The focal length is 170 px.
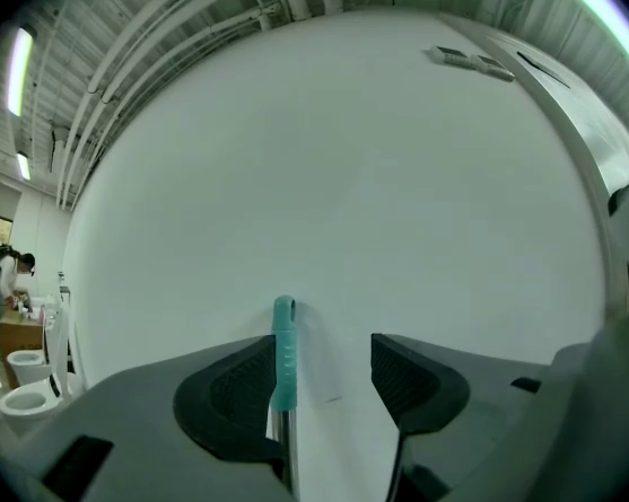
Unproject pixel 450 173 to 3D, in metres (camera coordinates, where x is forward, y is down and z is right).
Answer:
(0.153, -0.091, 0.153)

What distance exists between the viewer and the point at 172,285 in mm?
219

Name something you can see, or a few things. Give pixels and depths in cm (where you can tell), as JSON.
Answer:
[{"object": "white wall", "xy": [335, 170], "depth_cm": 18.8}, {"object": "mop handle", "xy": [285, 338]}]

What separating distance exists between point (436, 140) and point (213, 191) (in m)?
0.317

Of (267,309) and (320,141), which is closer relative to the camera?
(267,309)

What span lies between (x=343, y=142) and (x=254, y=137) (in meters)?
0.148

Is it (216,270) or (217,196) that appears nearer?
(216,270)

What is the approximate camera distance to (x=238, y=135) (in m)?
0.253

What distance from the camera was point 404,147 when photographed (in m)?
0.173

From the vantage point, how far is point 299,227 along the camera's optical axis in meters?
0.183

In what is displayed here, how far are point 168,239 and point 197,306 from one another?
138 millimetres

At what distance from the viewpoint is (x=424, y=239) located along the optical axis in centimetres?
14.8

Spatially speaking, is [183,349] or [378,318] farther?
[183,349]

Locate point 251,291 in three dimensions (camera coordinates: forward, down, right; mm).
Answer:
(181, 45, -70)

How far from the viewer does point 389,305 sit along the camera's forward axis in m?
0.144

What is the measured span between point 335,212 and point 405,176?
0.089 m

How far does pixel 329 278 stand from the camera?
163 millimetres

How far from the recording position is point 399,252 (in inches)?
5.97
